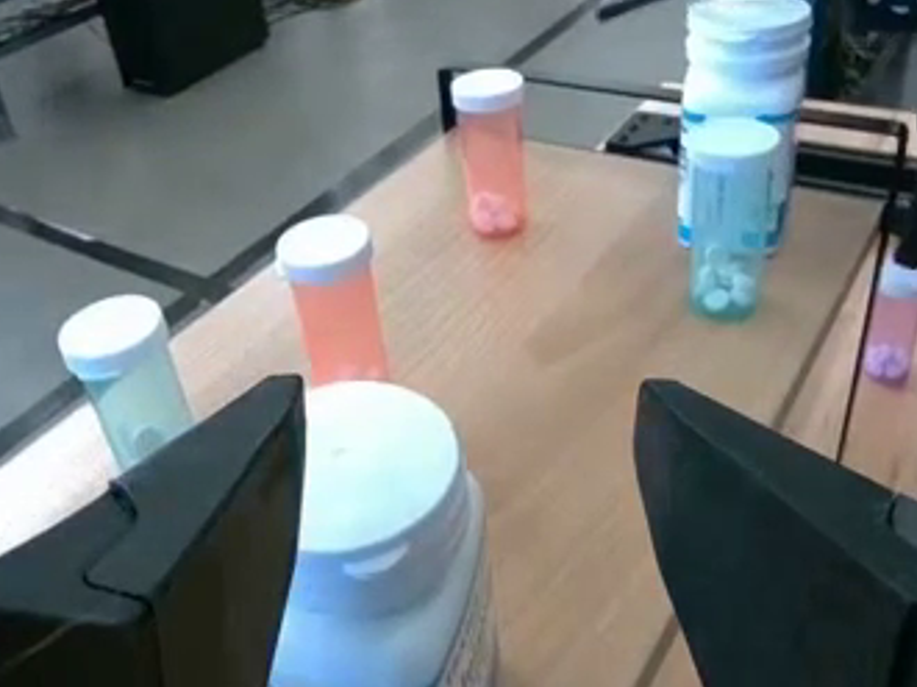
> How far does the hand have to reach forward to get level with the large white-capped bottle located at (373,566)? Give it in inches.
0.5in
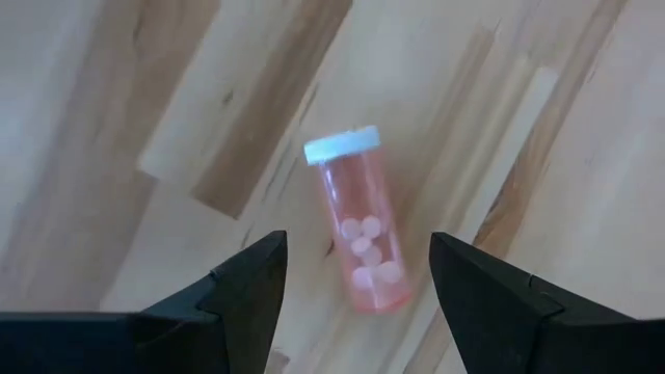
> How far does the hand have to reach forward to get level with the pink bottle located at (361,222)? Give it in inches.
0.9in
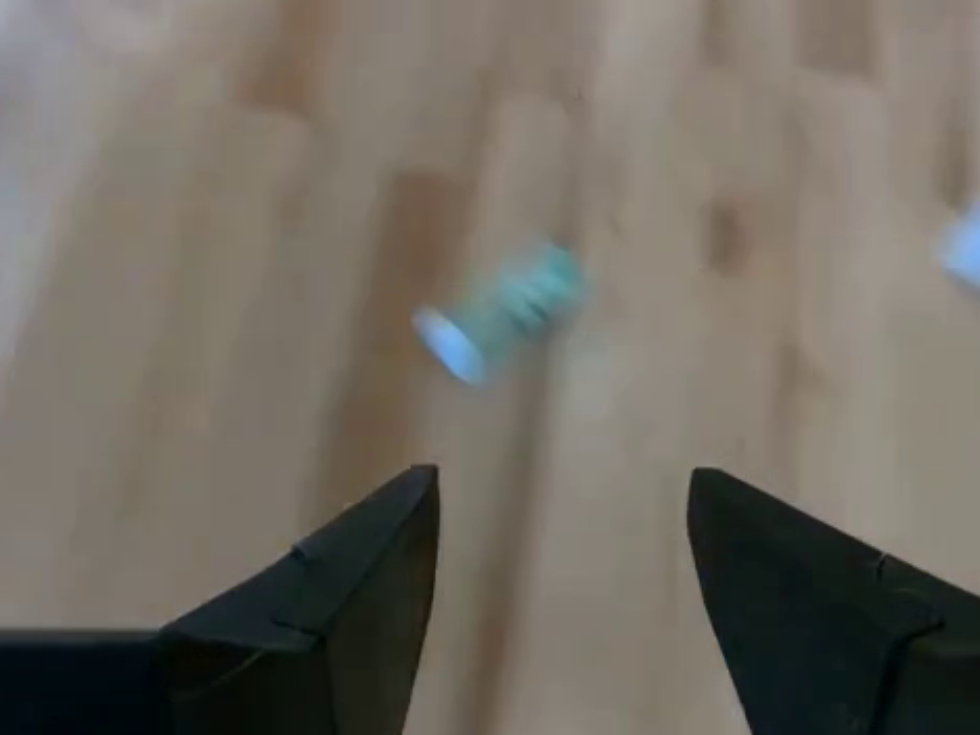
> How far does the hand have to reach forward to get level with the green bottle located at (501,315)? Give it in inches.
6.6in
